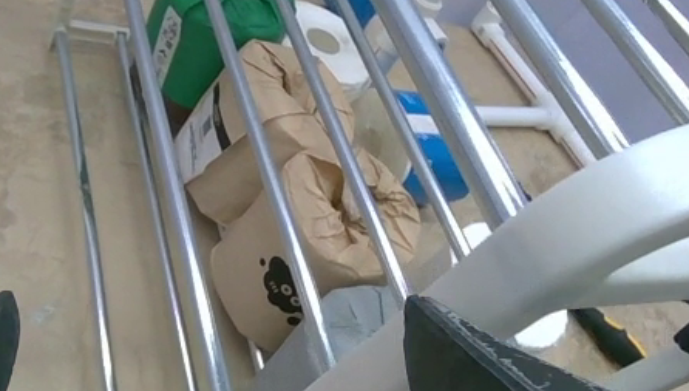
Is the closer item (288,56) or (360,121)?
(288,56)

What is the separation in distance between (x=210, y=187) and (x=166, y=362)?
13.2cm

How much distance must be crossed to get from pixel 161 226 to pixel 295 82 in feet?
0.52

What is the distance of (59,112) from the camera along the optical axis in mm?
552

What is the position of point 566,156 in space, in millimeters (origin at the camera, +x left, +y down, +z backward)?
(-288, -51, -937)

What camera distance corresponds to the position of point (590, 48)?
3.631 ft

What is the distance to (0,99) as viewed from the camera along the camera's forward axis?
20.70 inches

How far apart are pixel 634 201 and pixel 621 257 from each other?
11 mm

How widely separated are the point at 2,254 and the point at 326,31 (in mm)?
363

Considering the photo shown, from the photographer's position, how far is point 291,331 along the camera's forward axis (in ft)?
1.49

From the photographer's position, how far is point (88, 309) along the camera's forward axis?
0.46 m

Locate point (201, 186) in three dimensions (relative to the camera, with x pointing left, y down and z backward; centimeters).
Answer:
(10.9, -0.7, -49.5)

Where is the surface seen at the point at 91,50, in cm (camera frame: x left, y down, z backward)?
(24.4, -14.1, -61.6)

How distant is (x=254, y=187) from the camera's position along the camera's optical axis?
18.38 inches

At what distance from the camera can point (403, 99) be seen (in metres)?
0.62

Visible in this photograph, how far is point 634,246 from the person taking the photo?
0.14 metres

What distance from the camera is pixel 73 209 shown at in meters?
0.50

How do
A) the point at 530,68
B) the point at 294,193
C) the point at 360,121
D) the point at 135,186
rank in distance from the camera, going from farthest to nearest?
the point at 530,68, the point at 360,121, the point at 135,186, the point at 294,193

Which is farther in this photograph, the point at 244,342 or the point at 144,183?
the point at 144,183

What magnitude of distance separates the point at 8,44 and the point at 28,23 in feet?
0.12

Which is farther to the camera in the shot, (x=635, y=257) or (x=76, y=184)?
(x=76, y=184)

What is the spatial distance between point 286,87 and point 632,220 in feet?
1.26

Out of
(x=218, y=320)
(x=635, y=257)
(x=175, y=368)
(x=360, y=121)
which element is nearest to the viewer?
(x=635, y=257)
